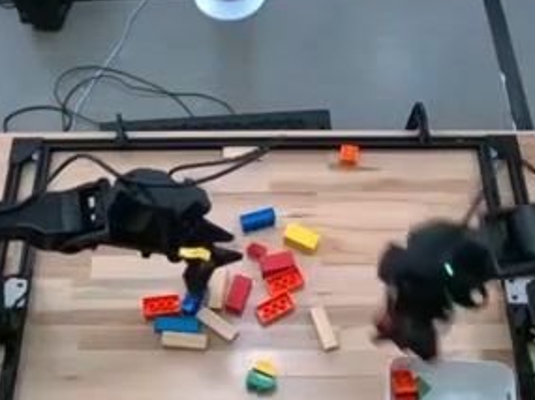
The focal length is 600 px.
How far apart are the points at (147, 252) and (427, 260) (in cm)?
37.5
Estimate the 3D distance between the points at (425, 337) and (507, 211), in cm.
17.2
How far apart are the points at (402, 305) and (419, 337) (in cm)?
12.0
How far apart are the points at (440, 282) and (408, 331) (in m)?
0.077
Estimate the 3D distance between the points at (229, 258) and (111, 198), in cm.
20.9
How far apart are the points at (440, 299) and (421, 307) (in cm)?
2.6
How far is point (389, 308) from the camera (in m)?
0.817
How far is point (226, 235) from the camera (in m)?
0.908
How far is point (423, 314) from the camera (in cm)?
74.1
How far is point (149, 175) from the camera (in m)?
0.744
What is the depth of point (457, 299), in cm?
72.8
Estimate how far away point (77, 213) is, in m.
0.748
